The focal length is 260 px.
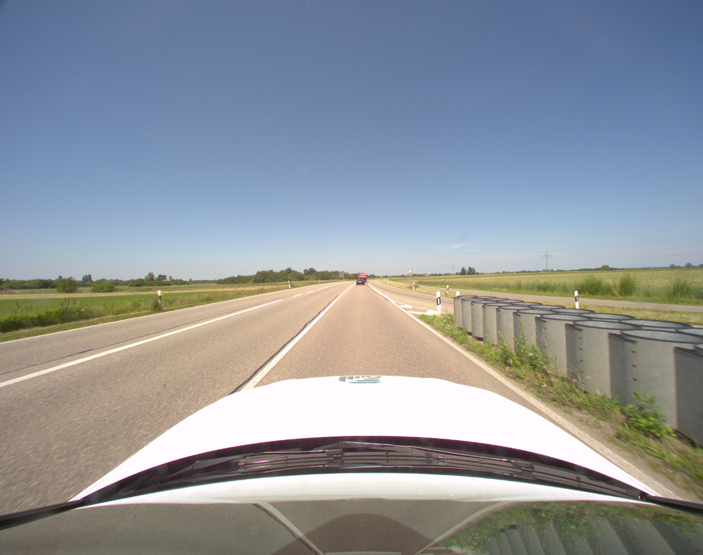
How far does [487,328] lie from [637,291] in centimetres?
1746

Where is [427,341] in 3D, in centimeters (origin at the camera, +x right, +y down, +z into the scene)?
(171, 155, 630)

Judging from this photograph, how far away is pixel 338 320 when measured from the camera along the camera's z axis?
9.24 m

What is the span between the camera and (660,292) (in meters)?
14.9

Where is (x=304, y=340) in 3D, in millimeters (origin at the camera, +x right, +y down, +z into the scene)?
(-1282, 1556, 6447)

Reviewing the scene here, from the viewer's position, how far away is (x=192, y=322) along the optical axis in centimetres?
947

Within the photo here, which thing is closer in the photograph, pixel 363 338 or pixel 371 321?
pixel 363 338

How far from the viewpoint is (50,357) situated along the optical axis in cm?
549

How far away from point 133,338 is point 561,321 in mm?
9603

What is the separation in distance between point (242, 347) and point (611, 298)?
67.8 feet

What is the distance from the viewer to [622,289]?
16243 mm

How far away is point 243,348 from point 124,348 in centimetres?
282

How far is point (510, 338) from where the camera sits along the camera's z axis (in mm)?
4662

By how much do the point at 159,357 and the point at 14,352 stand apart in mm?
3835

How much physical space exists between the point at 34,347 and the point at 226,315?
5294 mm

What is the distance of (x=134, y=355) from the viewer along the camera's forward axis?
5404mm

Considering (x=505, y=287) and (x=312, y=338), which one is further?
(x=505, y=287)

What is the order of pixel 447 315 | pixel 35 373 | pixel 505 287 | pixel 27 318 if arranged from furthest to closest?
pixel 505 287, pixel 27 318, pixel 447 315, pixel 35 373

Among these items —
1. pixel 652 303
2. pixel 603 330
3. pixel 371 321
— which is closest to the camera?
pixel 603 330

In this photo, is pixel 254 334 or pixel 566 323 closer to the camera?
pixel 566 323

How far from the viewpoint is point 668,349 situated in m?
2.43

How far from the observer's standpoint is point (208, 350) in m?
5.66

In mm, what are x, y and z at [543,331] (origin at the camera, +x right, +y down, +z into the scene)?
(2747, 798, 3856)
